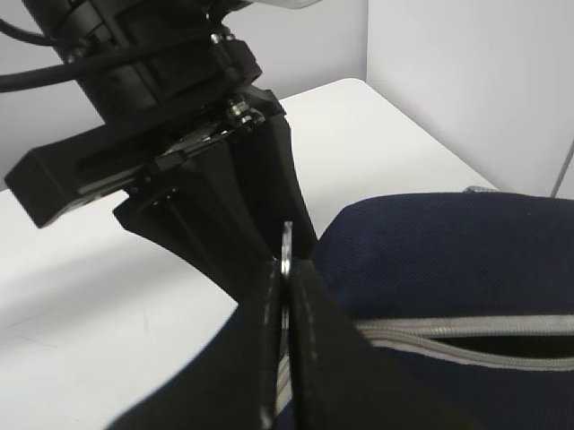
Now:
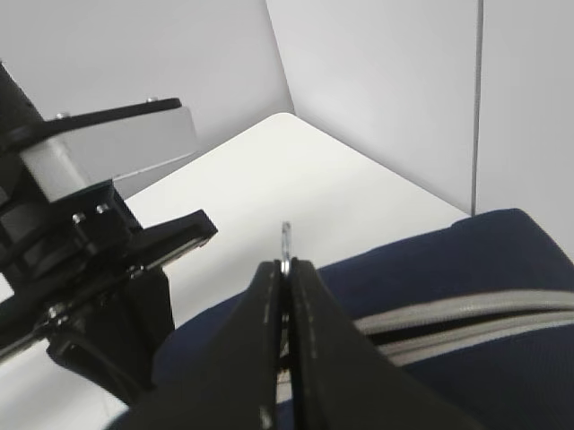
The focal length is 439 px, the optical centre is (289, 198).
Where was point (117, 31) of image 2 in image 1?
out of view
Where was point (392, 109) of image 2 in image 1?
[484, 96]
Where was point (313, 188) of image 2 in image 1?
[376, 160]
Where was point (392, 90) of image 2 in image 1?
[491, 75]
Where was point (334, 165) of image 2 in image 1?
[400, 141]
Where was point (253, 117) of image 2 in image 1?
[323, 77]
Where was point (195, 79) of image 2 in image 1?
[279, 25]
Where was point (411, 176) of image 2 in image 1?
[482, 169]
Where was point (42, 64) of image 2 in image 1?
out of view
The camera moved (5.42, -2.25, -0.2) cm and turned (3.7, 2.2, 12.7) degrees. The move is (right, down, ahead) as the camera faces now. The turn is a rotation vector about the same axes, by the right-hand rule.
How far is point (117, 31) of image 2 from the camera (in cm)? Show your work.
In image 1: out of view, so can't triangulate
Depth by eye ≈ 61.5 cm
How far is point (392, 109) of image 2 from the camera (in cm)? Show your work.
In image 1: (484, 96)
Lens distortion: small
Corrected for the turn = (484, 96) rotated by (-3.7, -2.2, -12.7) degrees = (438, 89)
Disparity in x = 438 - 392 = 46 px
Pixels from centre = 438 - 289 = 149 px
Depth = (focal length · move right - pixels from centre · move ahead) / disparity = (439 · 5.42 - 149 · (-0.2)) / 46 = (2379.38 - (-29.8)) / 46 = 2409.18 / 46 = 52.4 cm
